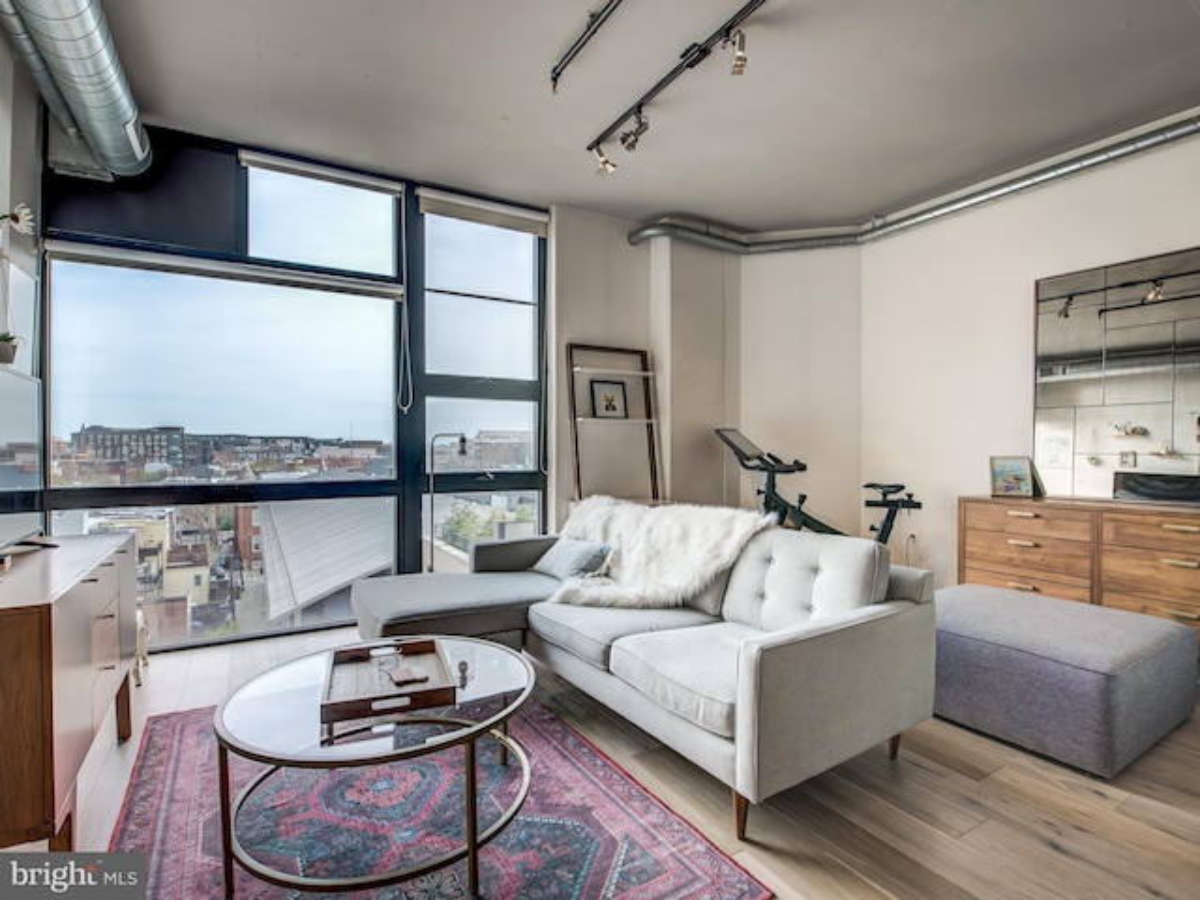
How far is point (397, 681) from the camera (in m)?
1.808
